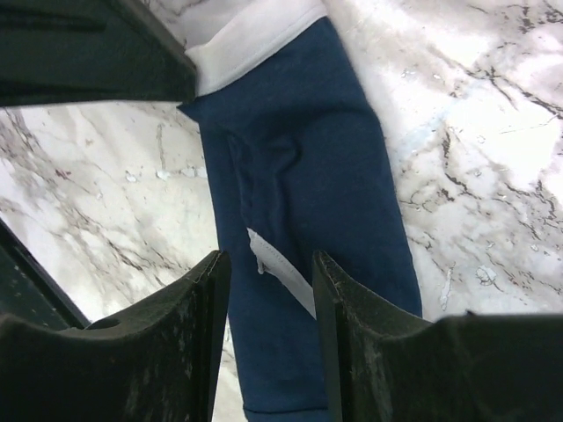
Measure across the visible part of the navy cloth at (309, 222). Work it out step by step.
Real span: about 8.9 cm
Endpoints: (219, 242), (397, 204)
Span in the image = sqrt((397 - 219)^2 + (242 - 204)^2) = 182 px
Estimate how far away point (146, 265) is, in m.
0.216
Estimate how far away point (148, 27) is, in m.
0.110
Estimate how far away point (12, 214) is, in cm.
25.4
